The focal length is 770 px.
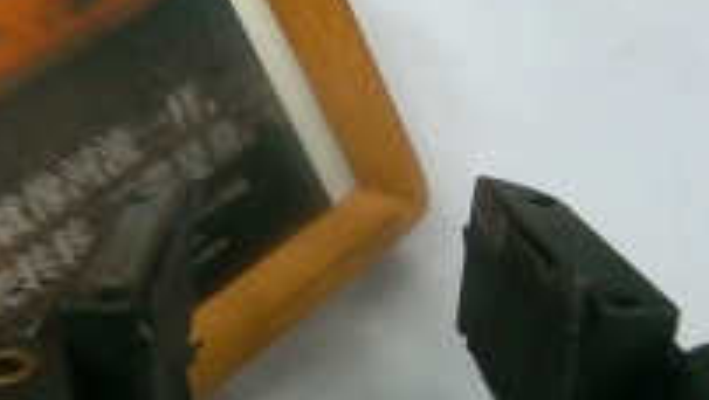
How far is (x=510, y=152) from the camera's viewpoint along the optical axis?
0.636 feet

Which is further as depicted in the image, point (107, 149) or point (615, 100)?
point (615, 100)

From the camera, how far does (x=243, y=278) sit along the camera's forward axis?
0.495 ft

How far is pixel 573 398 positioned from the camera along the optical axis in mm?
78

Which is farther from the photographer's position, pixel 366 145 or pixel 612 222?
pixel 612 222

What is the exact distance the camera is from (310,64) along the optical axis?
163 mm

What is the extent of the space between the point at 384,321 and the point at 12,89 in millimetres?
90

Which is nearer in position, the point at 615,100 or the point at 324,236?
the point at 324,236

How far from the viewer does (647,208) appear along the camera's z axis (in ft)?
0.64

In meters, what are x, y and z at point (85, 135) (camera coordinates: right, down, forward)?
(-0.053, -0.013, 0.145)

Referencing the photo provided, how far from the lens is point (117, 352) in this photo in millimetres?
70

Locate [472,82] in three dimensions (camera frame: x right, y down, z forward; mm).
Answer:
(29, -30, 202)

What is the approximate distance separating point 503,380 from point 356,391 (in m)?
0.07

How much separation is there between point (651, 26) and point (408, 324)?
0.12m

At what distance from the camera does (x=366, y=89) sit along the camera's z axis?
161mm

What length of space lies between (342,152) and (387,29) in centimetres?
5.2

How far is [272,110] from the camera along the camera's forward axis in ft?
0.53

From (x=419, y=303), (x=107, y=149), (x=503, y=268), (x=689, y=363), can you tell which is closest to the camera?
(x=689, y=363)

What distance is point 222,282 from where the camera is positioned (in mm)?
151

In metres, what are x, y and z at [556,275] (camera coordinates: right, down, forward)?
(0.020, 0.008, 0.082)

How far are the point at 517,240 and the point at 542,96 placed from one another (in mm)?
121

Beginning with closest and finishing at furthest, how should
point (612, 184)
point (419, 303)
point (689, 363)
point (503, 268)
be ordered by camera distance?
1. point (689, 363)
2. point (503, 268)
3. point (419, 303)
4. point (612, 184)

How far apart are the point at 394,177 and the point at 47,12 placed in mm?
78
